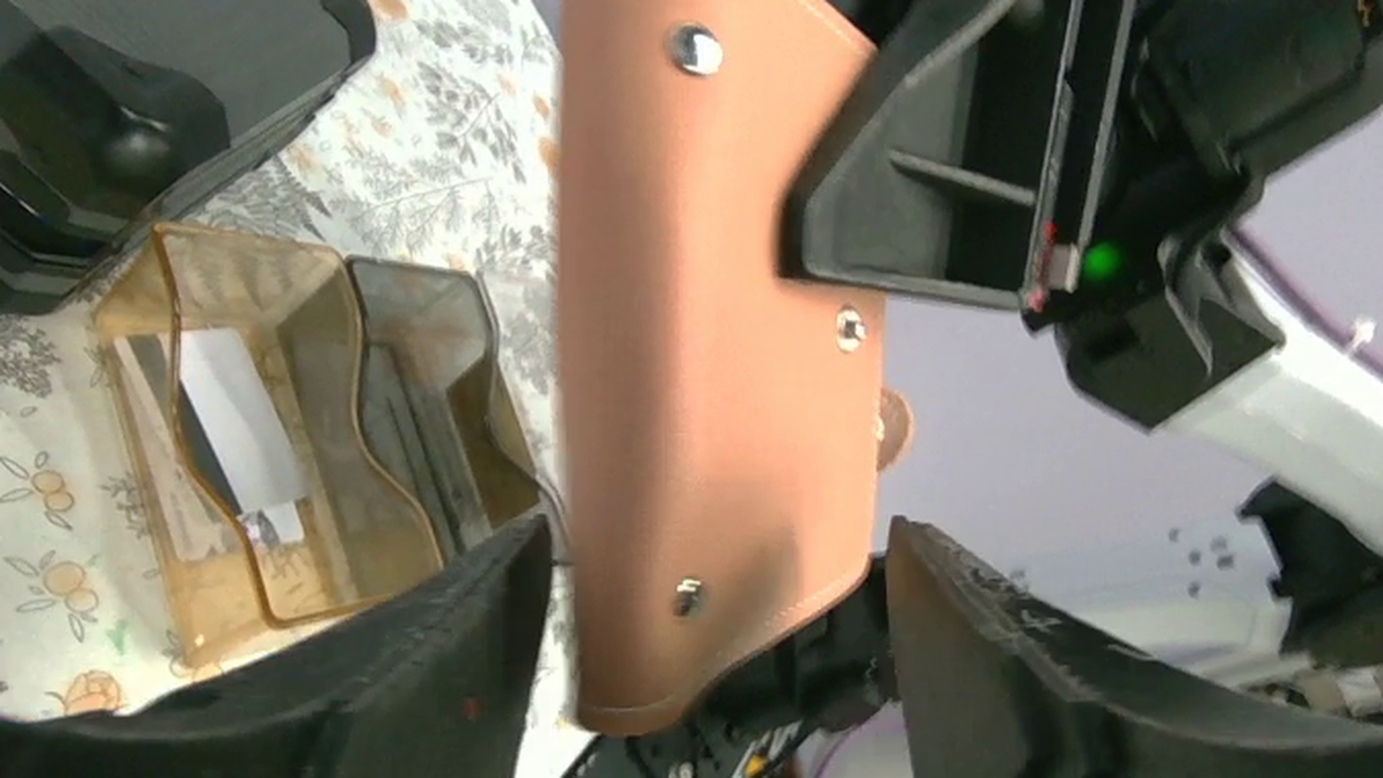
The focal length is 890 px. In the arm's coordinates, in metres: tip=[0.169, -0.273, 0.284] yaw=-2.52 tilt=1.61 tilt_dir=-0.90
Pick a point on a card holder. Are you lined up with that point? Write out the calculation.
Card holder: pixel (298, 360)
Spot straight below the gripper: (721, 540)
Offset right in the image ≈ -0.005 m
Offset up in the image ≈ 0.223 m
Image right, in the arm's axes = (cos(yaw), sin(yaw)) = (cos(-2.52), sin(-2.52)) = (-0.813, -0.582)
Image up, in the arm's axes = (-sin(yaw), cos(yaw)) = (0.582, -0.813)
Move = offset right * image right + offset up * image up = -0.005 * (-0.813, -0.582) + 0.223 * (0.582, -0.813) = (0.134, -0.178) m
Target = tip + move = (0.169, -0.273) + (0.134, -0.178) = (0.303, -0.451) m
Distance to move = sqrt(0.134^2 + (-0.178)^2) = 0.223 m
Lined up (within 0.02 m)? 0.223 >= 0.02, so no
